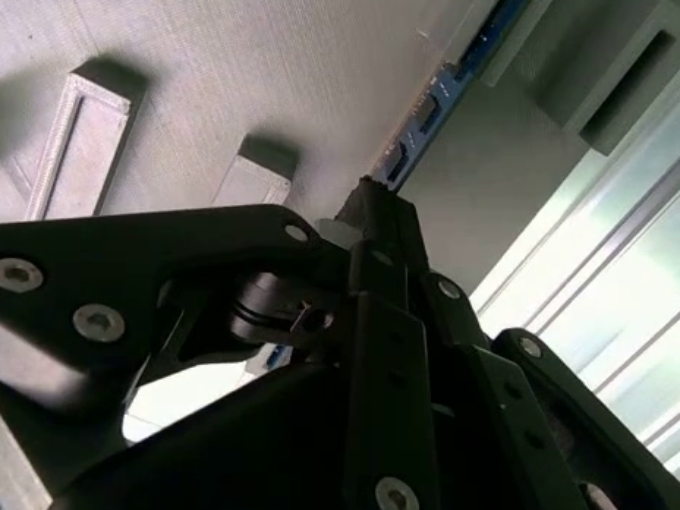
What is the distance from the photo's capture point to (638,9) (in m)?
0.134

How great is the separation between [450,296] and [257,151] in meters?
0.073

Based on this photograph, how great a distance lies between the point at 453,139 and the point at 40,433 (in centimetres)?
13.1

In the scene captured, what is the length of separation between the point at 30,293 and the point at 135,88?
0.099m

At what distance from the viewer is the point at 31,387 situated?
6.9 centimetres

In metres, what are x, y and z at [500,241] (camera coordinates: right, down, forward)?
(0.051, -0.004, 0.184)

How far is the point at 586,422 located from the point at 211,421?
0.226ft

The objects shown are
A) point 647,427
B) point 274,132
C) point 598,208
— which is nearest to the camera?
point 274,132

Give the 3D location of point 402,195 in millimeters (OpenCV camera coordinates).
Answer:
(19, -18, 175)

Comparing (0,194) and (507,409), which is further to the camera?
(0,194)

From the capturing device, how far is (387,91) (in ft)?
0.522

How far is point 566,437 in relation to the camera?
106 millimetres

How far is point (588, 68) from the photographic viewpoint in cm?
14.4

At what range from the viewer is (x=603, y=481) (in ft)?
0.324

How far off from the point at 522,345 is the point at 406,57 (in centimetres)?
8.2

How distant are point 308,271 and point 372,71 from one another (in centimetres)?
7.1

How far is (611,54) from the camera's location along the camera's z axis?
0.136m

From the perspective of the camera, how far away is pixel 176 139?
0.166 metres

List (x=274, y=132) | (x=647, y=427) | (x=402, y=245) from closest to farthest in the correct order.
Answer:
(x=402, y=245), (x=274, y=132), (x=647, y=427)

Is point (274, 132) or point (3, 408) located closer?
point (3, 408)

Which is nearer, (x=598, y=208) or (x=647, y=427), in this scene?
(x=598, y=208)

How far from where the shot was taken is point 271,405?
77mm

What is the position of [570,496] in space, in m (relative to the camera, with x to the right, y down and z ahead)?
(0.031, 0.032, 0.077)
